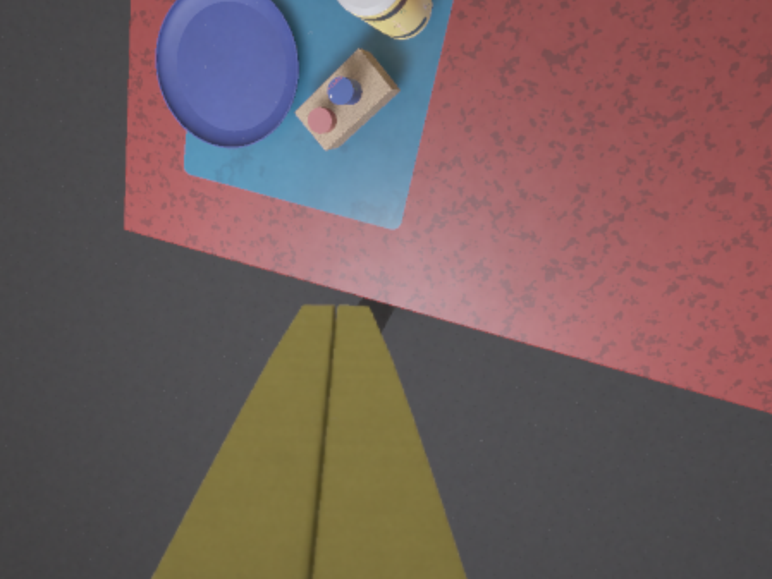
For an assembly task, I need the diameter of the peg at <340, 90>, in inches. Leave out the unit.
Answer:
0.9
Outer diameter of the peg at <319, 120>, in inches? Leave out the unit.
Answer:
0.9
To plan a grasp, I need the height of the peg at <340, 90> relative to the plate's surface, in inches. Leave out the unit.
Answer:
1.2
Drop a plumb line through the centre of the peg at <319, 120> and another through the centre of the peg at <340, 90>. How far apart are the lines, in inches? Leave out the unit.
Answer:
1.4
